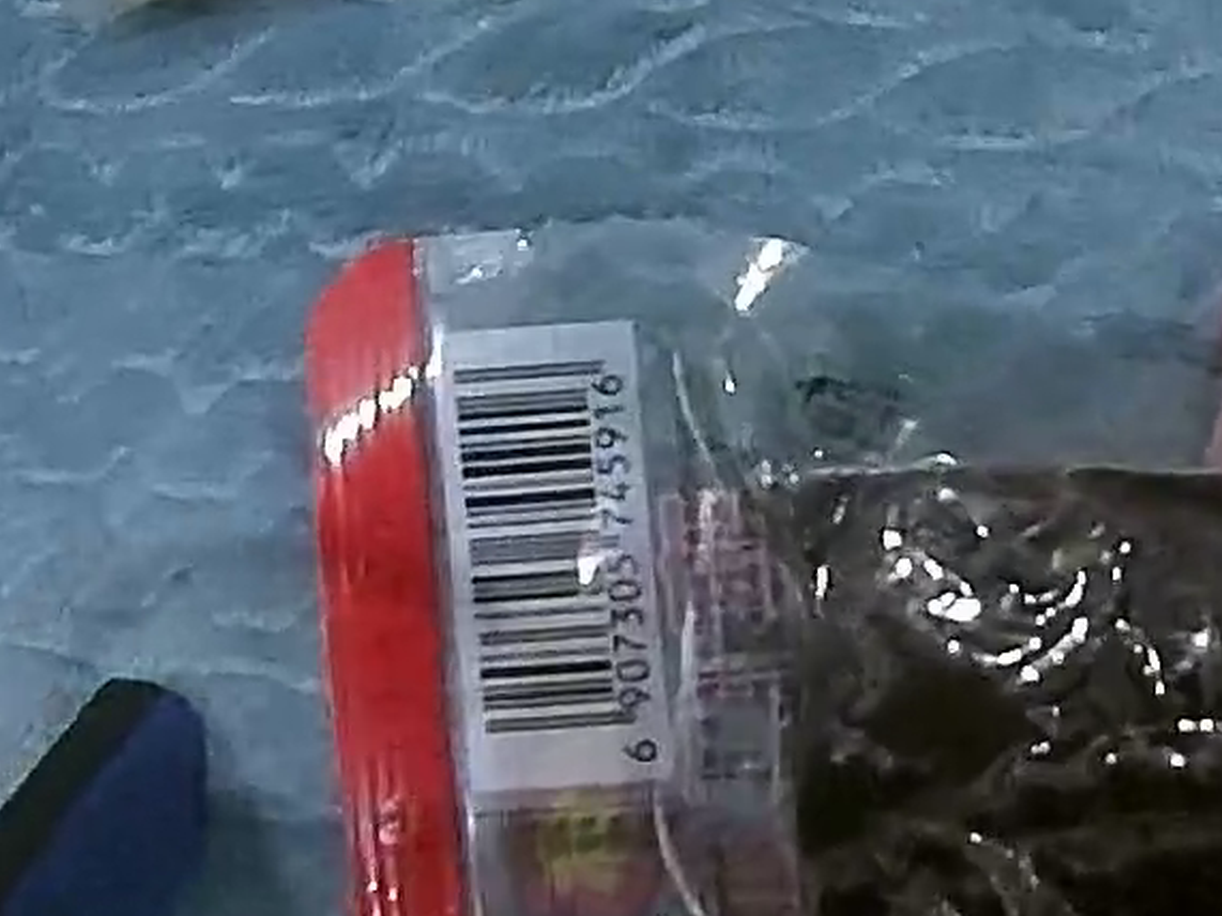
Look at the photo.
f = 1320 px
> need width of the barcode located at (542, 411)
1.7cm
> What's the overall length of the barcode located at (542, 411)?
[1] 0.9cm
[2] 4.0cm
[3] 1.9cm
[2]
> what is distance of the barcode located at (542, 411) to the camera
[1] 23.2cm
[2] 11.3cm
[2]
